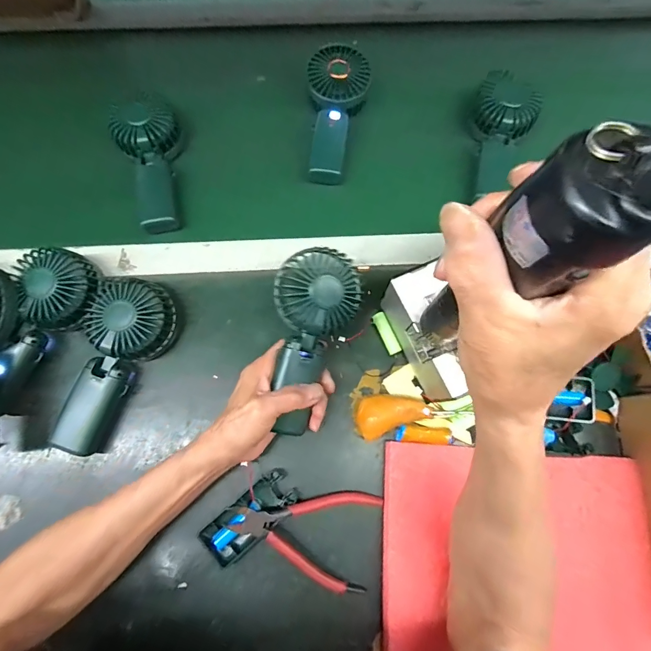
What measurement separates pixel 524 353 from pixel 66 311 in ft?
1.375

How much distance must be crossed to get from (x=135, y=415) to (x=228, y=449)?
0.139 meters

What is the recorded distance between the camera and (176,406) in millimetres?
386

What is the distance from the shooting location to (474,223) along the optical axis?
133 mm

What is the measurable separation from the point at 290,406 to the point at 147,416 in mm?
175

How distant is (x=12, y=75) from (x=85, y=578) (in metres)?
1.027

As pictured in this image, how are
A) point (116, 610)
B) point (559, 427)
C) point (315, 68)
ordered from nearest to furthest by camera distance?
point (116, 610) < point (559, 427) < point (315, 68)

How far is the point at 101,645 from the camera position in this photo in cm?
32.7

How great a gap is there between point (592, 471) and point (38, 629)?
51.4 centimetres

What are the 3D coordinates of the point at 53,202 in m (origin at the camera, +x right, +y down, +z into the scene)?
(-0.863, -0.389, 1.129)

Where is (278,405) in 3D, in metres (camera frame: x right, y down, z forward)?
(-0.042, 0.071, 0.315)

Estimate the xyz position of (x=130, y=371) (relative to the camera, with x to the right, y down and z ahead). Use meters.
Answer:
(-0.210, 0.050, 0.383)

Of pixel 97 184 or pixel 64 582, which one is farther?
pixel 97 184

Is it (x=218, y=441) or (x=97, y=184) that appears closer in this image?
(x=218, y=441)

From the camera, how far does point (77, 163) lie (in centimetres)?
107.4

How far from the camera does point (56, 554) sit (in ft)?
0.970

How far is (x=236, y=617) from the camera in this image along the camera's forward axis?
340 millimetres

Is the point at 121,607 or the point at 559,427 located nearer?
the point at 121,607

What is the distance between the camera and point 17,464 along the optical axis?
0.363 m

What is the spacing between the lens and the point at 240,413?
1.025ft

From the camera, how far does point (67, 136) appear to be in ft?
3.245

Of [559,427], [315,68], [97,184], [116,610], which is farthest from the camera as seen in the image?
[97,184]

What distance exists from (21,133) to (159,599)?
1106mm
